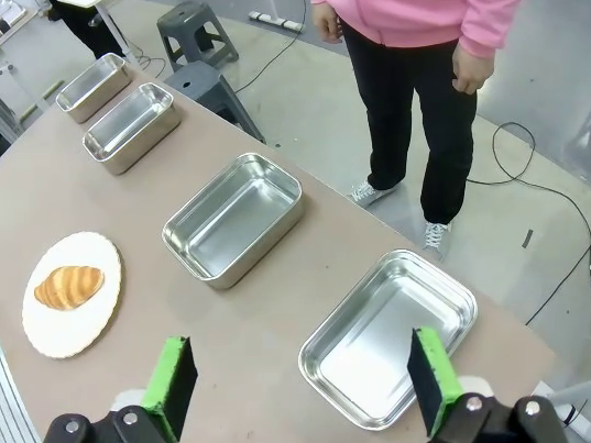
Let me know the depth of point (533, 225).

about 136.5 centimeters

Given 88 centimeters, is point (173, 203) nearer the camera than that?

yep

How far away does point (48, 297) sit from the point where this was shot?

about 55.1 centimeters

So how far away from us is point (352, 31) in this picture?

about 90.6 centimeters

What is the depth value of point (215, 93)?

about 153.8 centimeters

